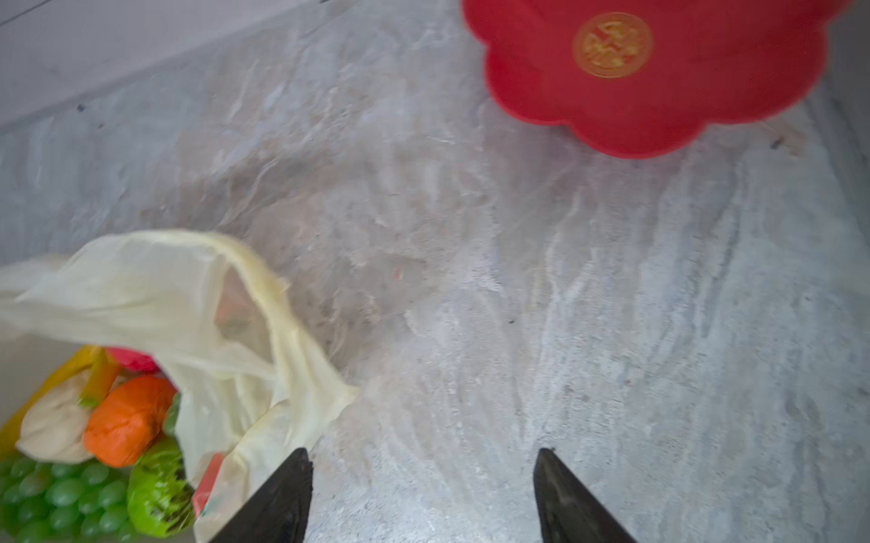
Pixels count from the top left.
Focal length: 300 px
(1) In the gripper's frame of reference, is the red flower plate near (658, 108) up or down from the jaws' axis, and how much? Reply in plain English.
Solution: The up/down move of the end effector in its own frame that lines it up with the red flower plate near (658, 108) is 9.8 cm up.
(2) Please say whether the red flower plate near (658, 108) lies to the right of the robot's hand. True or false?
Solution: true
(3) How far must I push the gripper forward so the fingertips line up with the red flower plate near (658, 108)? Reply in plain English.
Solution: The axial distance from the jaws to the red flower plate near (658, 108) is 22.9 cm.
